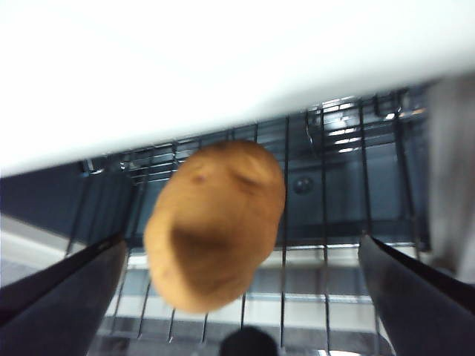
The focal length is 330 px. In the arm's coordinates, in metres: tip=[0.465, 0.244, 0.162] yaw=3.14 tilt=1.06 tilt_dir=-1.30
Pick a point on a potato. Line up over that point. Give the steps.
Potato: pixel (213, 222)
Where the gripper would land: (326, 321)
Gap right in the picture ≈ -0.016 m
Gap up in the picture ≈ 0.013 m
Picture right, in the arm's axes = (cos(yaw), sin(yaw)) = (cos(3.14), sin(3.14)) = (-1.000, 0.002)
Picture up, in the arm's axes = (-sin(yaw), cos(yaw)) = (-0.002, -1.000)
Move = gap right * picture right + gap up * picture up = -0.016 * (-1.000, 0.002) + 0.013 * (-0.002, -1.000) = (0.016, -0.013) m
Goal = tip + move = (0.465, 0.244) + (0.016, -0.013) = (0.481, 0.231) m
Distance to move = sqrt(0.016^2 + (-0.013)^2) = 0.021 m
Lined up to begin with (within 0.02 m)? 0.021 >= 0.02, so no
